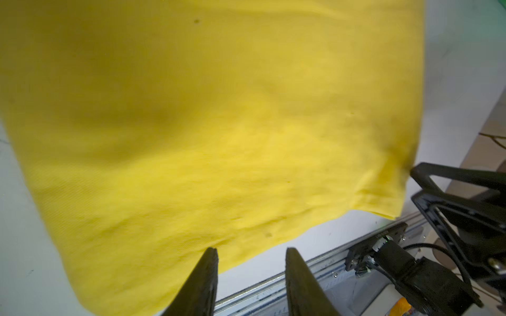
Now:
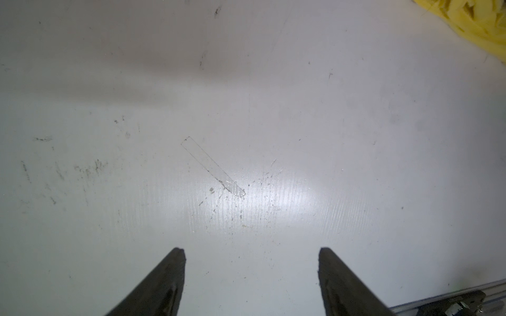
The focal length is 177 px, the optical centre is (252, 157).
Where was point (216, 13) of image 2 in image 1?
out of view
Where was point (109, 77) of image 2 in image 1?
out of view
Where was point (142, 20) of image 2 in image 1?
out of view
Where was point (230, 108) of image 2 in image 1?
out of view
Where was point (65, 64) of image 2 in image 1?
out of view
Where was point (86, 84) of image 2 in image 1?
out of view
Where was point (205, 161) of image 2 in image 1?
out of view
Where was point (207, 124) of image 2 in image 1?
out of view
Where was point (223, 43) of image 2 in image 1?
out of view
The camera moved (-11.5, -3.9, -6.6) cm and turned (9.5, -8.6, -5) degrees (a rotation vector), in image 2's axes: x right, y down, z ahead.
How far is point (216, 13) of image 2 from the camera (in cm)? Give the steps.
Same point in image 1: out of view, so can't triangulate
Depth: about 15.4 cm
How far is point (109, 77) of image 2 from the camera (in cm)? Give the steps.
Same point in image 1: out of view, so can't triangulate
Depth: about 15.0 cm
